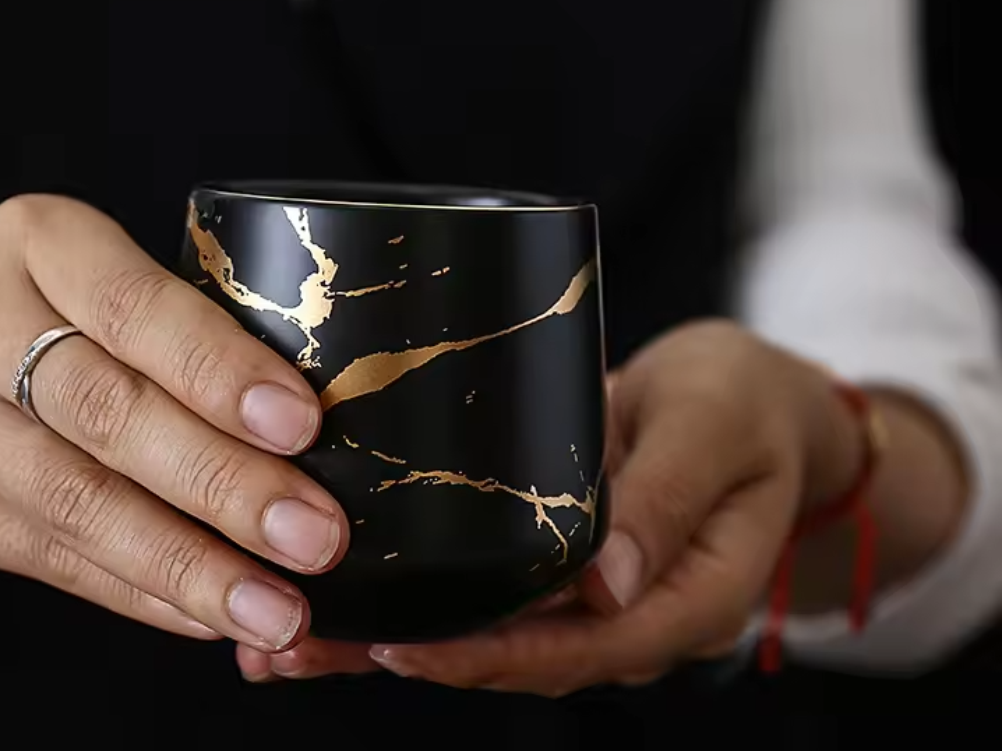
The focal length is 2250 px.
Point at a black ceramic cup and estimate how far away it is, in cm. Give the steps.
Location: (429, 387)
Edge pixels: (345, 186), (517, 609)
Size in the image = √((517 - 345)² + (609 - 186)²) = 457 px
Actual size ≈ 7.8 cm
Depth = focal length · actual size / size in the image = 2250 · 7.8 / 457 = 38.4 cm
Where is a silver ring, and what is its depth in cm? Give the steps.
Location: (31, 365)
Edge pixels: (17, 404), (57, 325)
Size in the image = √((57 - 17)² + (404 - 325)²) = 89 px
Actual size ≈ 1.6 cm
Depth = focal length · actual size / size in the image = 2250 · 1.6 / 89 = 40.4 cm
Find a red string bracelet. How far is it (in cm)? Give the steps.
Location: (825, 522)
Edge pixels: (775, 670), (878, 413)
Size in the image = √((878 - 775)² + (670 - 413)²) = 277 px
Actual size ≈ 6.8 cm
Depth = focal length · actual size / size in the image = 2250 · 6.8 / 277 = 55.2 cm
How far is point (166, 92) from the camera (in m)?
0.577
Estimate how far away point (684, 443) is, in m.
0.473
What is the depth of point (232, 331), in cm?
38.5
